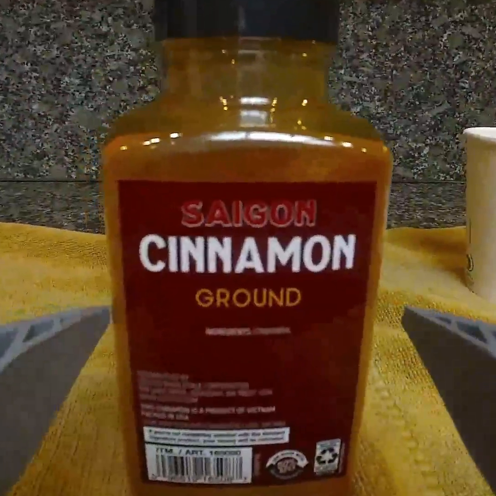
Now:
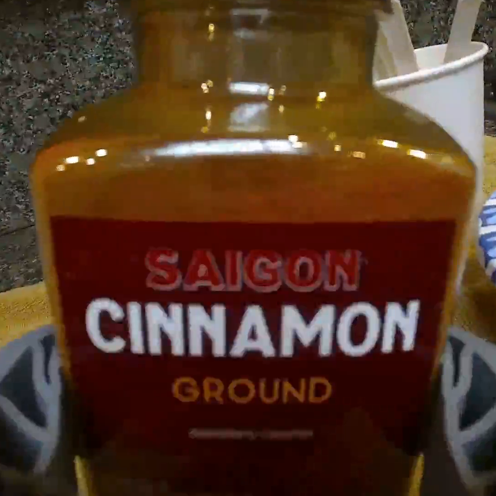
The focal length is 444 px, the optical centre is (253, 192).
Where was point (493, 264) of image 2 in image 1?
out of view
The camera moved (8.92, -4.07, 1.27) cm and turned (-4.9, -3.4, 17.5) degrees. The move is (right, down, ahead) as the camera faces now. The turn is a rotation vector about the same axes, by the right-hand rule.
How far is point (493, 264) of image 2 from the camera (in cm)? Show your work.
In image 1: out of view, so can't triangulate
Depth ~ 15.9 cm
